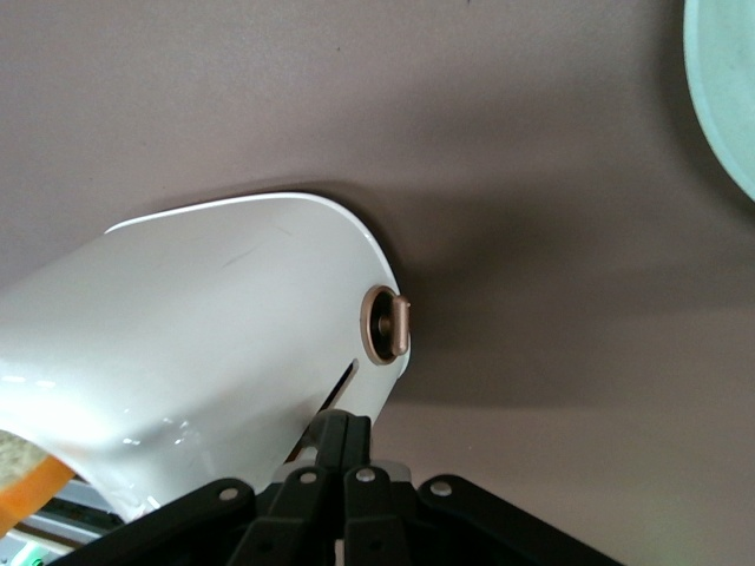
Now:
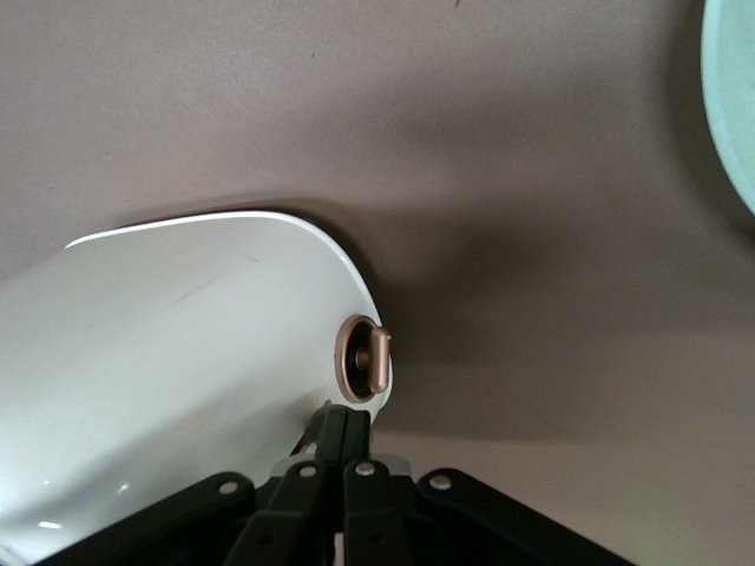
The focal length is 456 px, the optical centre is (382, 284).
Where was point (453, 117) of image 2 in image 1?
[466, 102]
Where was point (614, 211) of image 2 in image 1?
[612, 185]
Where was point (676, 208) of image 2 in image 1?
[668, 180]
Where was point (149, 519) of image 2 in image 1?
on the gripper
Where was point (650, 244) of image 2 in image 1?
[646, 214]
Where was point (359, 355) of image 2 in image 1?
[381, 322]
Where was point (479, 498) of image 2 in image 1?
on the gripper
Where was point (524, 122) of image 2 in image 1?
[530, 105]
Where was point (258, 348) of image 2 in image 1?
[296, 308]
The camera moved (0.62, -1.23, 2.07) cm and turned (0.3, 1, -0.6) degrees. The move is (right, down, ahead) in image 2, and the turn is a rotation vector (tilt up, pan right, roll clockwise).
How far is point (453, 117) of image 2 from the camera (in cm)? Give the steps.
Match in image 1: (466, 102)
Lens distortion: small
Without the rotation = (466, 102) rotated by (-0.3, -1, 0.6) degrees = (460, 106)
Disparity in y = 106 − 117 = -11 px
Pixels from centre = 106 − 284 = -178 px
Depth = (focal length × move down − pixels from centre × move ahead) / disparity = (456 × (-1.23) − (-178) × 2.07) / (-11) = (-560.88 − (-368.46)) / (-11) = -192.42 / (-11) = 17.5 cm
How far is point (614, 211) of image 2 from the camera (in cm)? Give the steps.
Match in image 1: (612, 185)
Lens distortion: small
Without the rotation = (612, 185) rotated by (-0.3, -1, 0.6) degrees = (603, 191)
Disparity in y = 191 − 211 = -20 px
Pixels from centre = 191 − 284 = -93 px
Depth = (focal length × move down − pixels from centre × move ahead) / disparity = (456 × (-1.23) − (-93) × 2.07) / (-20) = (-560.88 − (-192.51)) / (-20) = -368.37 / (-20) = 18.4 cm
